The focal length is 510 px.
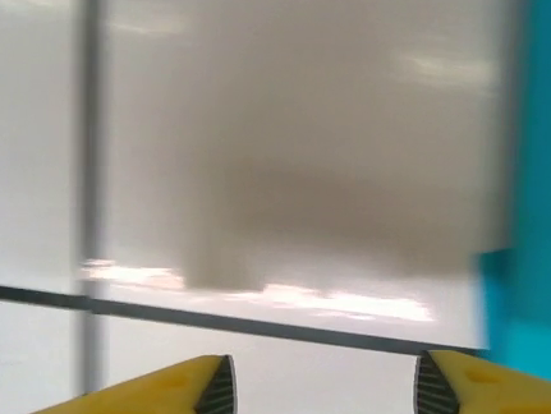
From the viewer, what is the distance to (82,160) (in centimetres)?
10.6

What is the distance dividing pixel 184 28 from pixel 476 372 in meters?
0.079

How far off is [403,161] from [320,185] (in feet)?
0.058

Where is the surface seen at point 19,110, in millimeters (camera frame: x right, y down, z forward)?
(-51, -19, 103)

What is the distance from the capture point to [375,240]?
0.355 feet

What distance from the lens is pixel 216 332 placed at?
0.393 ft

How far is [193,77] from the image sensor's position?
0.098 m

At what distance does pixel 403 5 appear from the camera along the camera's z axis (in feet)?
0.296

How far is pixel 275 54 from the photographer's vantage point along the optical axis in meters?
0.095

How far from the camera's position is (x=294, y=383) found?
0.124 metres

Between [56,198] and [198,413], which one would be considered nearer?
[198,413]

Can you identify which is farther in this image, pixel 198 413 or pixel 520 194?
pixel 520 194

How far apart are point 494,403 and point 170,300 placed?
7.3 cm

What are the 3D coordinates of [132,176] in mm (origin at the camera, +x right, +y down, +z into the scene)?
(-29, -6, 107)

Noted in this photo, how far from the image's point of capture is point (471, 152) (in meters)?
0.099

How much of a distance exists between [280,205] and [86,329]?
56mm

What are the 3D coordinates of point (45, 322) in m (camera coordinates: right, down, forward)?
(-0.053, 0.027, 0.122)

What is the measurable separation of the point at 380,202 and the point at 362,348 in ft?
0.121

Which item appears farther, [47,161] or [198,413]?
[47,161]

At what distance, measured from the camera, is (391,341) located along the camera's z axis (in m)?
0.117
